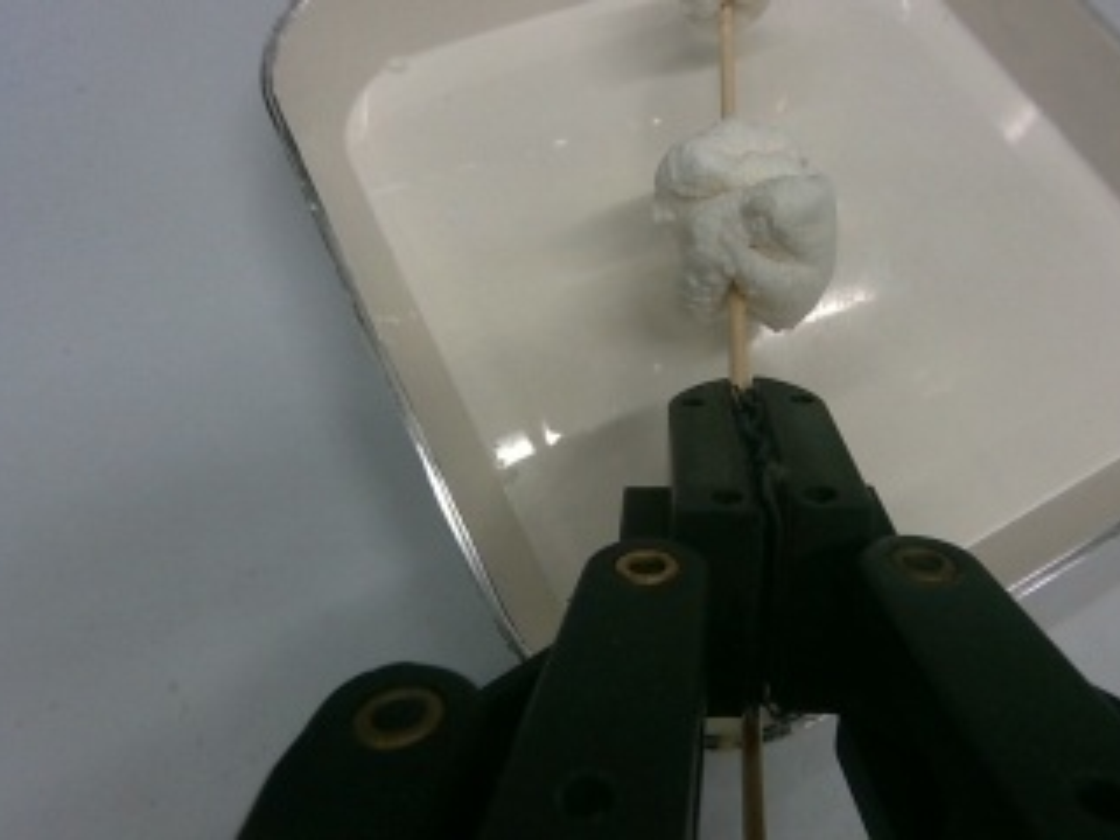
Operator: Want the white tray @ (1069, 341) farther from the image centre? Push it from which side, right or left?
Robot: left
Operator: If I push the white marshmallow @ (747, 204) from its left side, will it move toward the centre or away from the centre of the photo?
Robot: away from the centre
